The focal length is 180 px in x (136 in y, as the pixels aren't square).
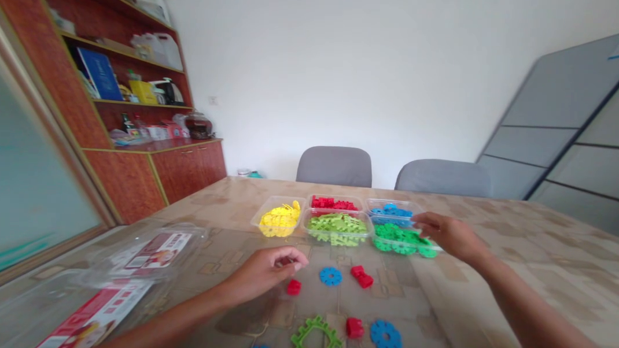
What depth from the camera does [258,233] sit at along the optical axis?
17.33 inches

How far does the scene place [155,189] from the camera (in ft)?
4.19

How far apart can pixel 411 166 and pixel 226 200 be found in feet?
2.50

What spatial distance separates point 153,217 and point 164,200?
101.3 cm

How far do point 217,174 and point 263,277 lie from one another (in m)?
1.82

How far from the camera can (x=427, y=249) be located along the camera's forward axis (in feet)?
1.26

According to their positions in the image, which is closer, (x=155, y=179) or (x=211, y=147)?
(x=155, y=179)

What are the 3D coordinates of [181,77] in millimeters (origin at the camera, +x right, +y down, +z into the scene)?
(-1017, -1021, 1553)

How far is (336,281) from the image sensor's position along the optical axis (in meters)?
0.31

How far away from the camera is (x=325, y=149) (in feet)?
3.27

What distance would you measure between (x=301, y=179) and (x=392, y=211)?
1.935 feet

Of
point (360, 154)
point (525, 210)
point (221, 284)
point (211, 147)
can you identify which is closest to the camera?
point (221, 284)

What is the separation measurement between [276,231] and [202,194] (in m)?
0.36

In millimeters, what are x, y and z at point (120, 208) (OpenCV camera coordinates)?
(-1378, 334, 1410)

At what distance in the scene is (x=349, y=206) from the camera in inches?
20.28

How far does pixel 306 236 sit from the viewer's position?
42.3 centimetres

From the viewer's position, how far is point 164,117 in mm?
1624

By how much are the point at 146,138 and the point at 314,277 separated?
1.77m

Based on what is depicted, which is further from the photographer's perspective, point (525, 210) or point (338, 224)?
point (525, 210)

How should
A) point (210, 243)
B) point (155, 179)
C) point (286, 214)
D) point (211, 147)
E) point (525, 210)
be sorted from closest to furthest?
point (210, 243)
point (286, 214)
point (525, 210)
point (155, 179)
point (211, 147)

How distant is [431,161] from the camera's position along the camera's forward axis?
0.77 metres

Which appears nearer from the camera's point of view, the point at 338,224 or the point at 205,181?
the point at 338,224

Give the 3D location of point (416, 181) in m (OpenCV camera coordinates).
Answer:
(0.472, 0.044, 0.772)
